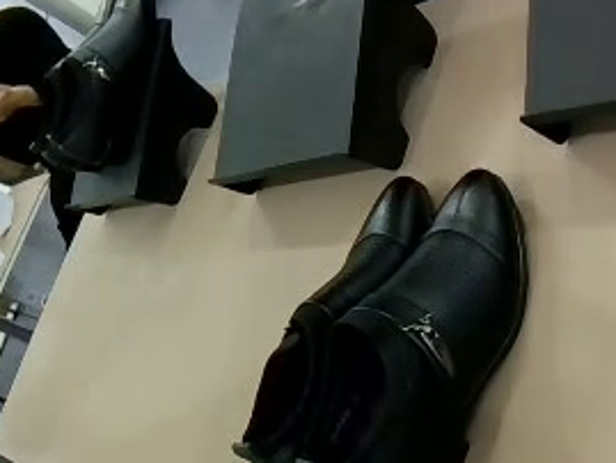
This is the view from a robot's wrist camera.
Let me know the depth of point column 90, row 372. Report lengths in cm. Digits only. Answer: 101.1
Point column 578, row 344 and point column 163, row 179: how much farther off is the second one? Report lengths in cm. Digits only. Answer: 52.6
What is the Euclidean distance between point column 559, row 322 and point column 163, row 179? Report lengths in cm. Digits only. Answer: 62.6
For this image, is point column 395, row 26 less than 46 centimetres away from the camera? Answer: no
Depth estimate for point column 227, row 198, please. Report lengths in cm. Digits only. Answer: 95.8
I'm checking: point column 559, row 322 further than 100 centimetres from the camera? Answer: no
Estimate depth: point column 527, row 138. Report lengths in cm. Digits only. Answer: 63.9
